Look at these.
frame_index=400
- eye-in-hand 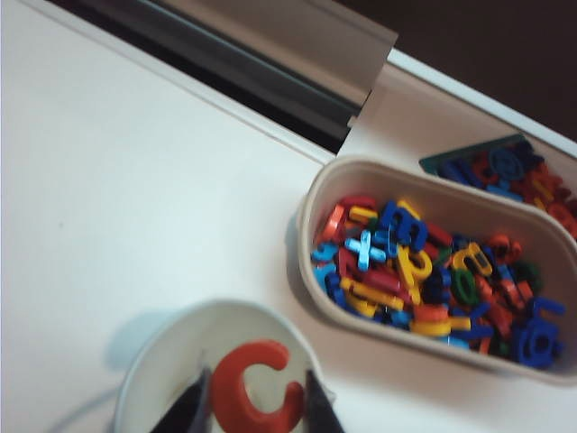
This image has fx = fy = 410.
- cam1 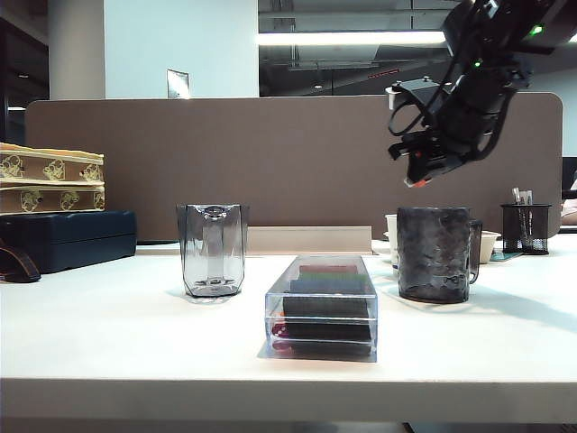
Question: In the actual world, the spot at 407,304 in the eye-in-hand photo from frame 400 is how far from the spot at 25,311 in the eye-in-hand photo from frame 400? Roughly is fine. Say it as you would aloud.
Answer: twenty-two centimetres

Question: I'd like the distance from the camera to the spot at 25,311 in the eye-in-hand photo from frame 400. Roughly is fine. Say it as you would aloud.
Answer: twenty-two centimetres

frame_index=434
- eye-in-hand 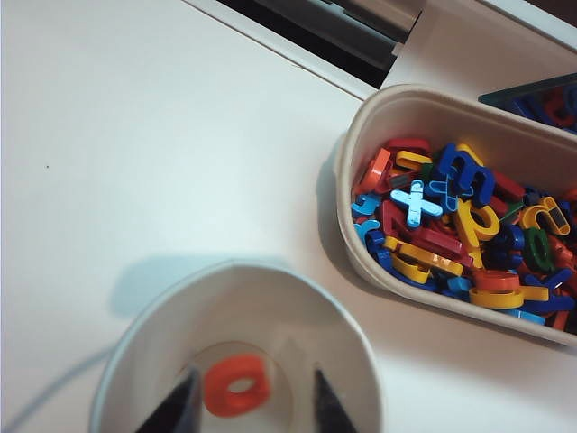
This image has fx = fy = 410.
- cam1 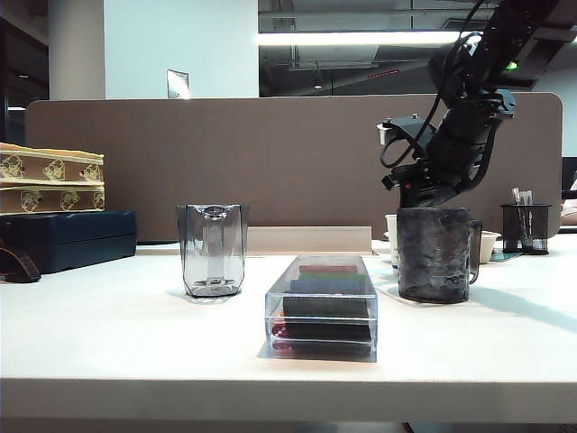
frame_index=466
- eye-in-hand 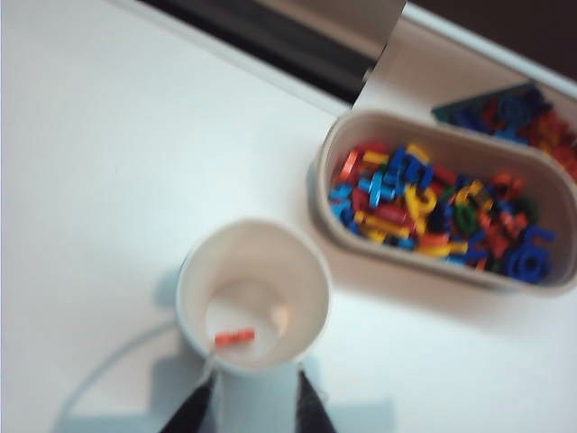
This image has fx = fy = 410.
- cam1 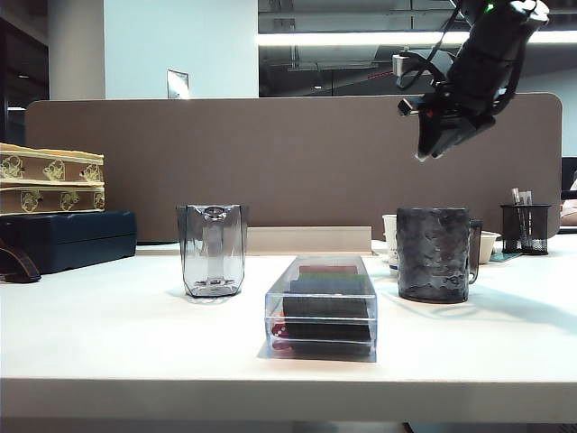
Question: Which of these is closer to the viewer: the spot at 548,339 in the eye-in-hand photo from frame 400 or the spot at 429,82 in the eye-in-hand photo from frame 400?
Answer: the spot at 548,339 in the eye-in-hand photo from frame 400

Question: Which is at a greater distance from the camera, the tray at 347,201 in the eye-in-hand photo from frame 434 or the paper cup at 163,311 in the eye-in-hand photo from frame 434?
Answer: the tray

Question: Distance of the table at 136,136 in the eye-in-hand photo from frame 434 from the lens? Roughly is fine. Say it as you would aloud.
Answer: twenty-two centimetres

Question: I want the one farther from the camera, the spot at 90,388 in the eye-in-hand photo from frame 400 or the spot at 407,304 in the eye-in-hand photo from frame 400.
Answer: the spot at 407,304 in the eye-in-hand photo from frame 400

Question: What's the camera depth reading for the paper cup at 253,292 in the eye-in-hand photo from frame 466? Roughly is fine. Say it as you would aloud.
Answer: twenty-seven centimetres

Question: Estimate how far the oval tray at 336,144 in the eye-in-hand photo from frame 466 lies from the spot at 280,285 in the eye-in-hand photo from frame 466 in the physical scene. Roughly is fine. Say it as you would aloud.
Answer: eleven centimetres

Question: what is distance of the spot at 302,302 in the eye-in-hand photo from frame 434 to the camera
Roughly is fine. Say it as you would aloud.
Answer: twelve centimetres

